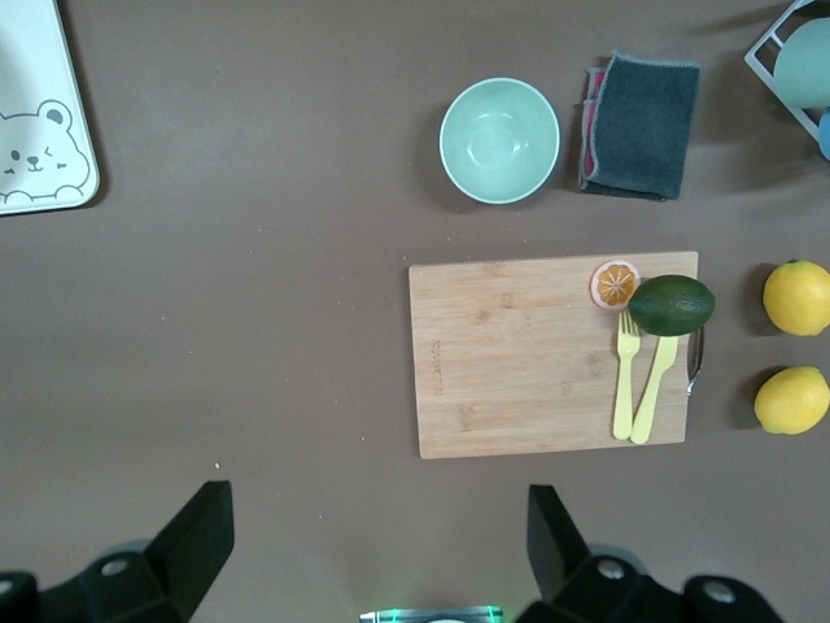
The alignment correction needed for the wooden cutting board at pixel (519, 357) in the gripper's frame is 13 cm right and 4 cm down.
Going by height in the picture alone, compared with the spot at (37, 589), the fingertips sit higher.
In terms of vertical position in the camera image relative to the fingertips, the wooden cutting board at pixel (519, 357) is further up.
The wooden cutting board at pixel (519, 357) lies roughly 45 cm from the fingertips.
